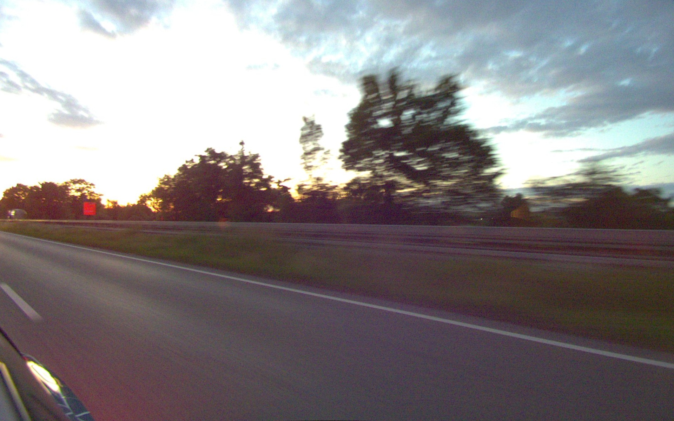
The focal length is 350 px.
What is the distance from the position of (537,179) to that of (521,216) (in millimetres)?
2068

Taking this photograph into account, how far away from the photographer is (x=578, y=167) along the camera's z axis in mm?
17602

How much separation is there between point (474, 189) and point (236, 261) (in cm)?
1493

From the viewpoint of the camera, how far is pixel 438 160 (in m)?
19.7

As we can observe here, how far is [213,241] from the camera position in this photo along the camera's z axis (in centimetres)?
1234

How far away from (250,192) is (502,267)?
1150 inches

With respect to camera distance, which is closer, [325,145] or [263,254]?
[263,254]

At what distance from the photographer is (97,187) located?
79418mm

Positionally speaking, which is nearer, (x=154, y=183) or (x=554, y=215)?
(x=554, y=215)

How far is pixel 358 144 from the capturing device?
2417cm

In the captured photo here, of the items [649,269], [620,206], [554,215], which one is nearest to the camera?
[649,269]

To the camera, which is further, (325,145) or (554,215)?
(325,145)

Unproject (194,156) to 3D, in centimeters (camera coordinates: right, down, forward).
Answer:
(-1482, -554, 3777)

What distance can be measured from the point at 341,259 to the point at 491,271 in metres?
3.58

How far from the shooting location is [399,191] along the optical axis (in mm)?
22440

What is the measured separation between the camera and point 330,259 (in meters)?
8.68

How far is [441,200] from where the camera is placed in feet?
70.0

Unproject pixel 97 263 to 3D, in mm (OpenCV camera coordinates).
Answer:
(-7384, 1664, 11058)

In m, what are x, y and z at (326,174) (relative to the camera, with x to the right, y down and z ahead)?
(-0.41, -2.73, 28.23)

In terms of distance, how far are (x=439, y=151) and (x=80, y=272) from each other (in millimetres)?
17427

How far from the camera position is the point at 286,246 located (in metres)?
11.1

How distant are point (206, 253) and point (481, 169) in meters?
15.5

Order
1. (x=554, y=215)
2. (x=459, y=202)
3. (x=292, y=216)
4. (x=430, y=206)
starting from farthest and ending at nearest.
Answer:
(x=292, y=216), (x=430, y=206), (x=459, y=202), (x=554, y=215)
